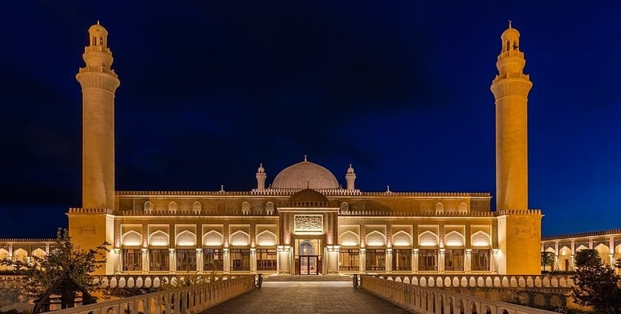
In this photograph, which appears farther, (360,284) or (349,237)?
(349,237)

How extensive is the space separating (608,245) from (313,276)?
66.4ft

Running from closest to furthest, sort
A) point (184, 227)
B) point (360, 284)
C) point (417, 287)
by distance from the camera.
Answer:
point (417, 287), point (360, 284), point (184, 227)

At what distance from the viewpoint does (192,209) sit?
41.1 meters

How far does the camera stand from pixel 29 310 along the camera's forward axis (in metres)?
26.9

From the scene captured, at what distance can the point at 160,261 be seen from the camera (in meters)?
35.8

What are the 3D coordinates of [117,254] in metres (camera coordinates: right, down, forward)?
(-11.12, 5.63, 35.16)

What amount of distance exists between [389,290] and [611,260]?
2610 centimetres

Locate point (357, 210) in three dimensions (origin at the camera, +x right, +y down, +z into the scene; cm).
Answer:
(314, 361, 4069)

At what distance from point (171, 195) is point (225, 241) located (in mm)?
7178

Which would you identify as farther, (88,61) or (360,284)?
(88,61)

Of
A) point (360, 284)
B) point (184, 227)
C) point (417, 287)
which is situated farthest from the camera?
point (184, 227)

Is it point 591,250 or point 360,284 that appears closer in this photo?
point 360,284

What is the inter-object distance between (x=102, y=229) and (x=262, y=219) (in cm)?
903

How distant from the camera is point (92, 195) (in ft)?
114

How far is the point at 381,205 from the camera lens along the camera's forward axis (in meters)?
41.4

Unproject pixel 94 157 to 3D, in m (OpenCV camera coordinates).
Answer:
(-12.55, 0.00, 35.34)

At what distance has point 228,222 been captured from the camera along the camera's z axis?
36.1 metres

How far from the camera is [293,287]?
83.2 ft

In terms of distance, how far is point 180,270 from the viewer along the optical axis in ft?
117

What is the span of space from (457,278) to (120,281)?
15.5 meters

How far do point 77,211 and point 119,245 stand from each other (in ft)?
10.3

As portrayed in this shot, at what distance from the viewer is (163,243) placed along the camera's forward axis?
3584 centimetres
